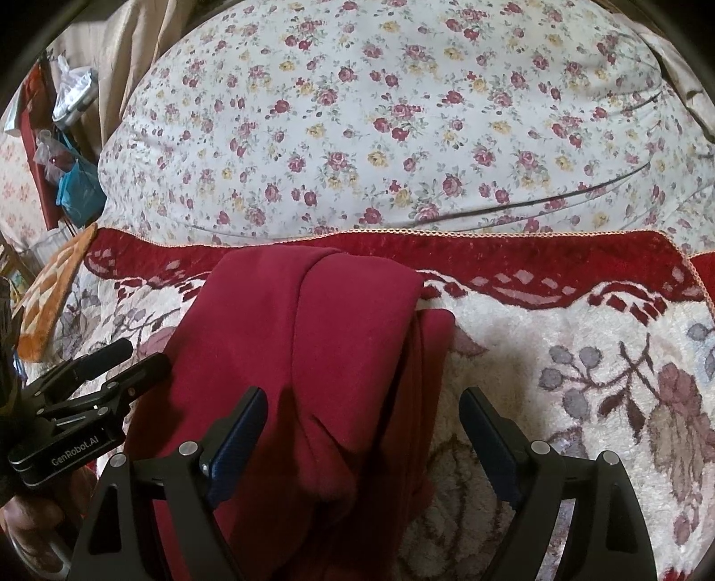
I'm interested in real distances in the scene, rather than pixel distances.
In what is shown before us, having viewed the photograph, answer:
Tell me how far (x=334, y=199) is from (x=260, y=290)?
23.3cm

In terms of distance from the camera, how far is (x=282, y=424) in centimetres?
11.9

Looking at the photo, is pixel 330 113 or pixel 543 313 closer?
pixel 543 313

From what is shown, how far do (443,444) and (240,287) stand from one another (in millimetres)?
179

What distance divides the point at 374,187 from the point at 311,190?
9.1 centimetres

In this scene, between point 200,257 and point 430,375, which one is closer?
point 430,375

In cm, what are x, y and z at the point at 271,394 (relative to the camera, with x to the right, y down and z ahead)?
(-4.5, 4.0, 13.2)

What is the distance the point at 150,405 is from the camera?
0.454 ft

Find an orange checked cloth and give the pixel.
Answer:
(49, 300)

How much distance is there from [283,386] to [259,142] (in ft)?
1.316

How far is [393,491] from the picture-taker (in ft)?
0.342

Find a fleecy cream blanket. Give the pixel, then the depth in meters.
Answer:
[559,358], 0.182 meters

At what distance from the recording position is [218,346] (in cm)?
16.2

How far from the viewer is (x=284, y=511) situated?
91 mm

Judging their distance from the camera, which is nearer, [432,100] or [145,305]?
[432,100]

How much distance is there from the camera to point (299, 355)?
141 millimetres

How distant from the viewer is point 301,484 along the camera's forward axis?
0.320 ft

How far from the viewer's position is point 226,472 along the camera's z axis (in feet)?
0.223

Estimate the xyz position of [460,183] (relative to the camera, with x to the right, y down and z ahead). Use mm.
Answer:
(130, -172, 306)
